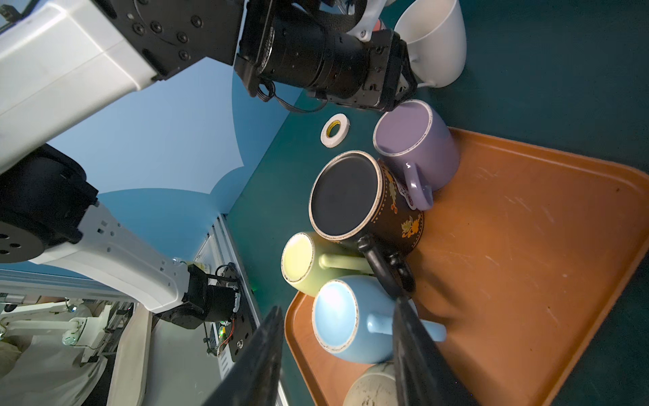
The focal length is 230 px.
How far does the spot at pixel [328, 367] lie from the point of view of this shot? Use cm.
about 31.1 cm
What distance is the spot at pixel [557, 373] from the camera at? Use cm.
about 18.4 cm
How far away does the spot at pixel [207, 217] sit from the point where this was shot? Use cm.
about 70.2 cm
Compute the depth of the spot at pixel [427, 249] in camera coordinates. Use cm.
about 28.3 cm
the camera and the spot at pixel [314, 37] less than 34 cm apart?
yes
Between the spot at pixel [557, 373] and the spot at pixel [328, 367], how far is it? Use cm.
about 24.0 cm
